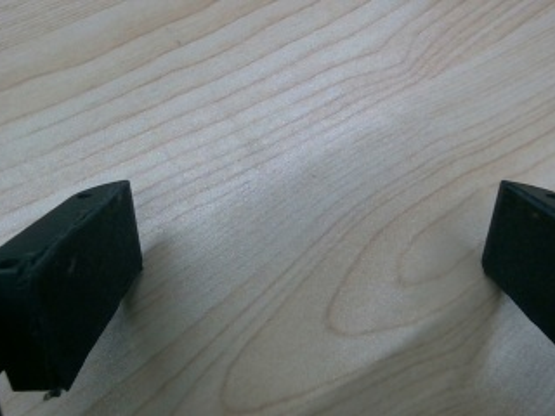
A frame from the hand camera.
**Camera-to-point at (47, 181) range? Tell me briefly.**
Around 0.109 meters.

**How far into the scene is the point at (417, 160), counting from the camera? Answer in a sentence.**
That's 0.110 meters.

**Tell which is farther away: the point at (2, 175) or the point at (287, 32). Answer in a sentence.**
The point at (287, 32) is deeper.

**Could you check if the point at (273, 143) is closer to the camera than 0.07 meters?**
No

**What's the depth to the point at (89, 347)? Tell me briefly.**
Somewhere near 0.070 meters.

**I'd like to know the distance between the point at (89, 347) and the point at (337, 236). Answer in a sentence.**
My estimate is 0.063 meters.

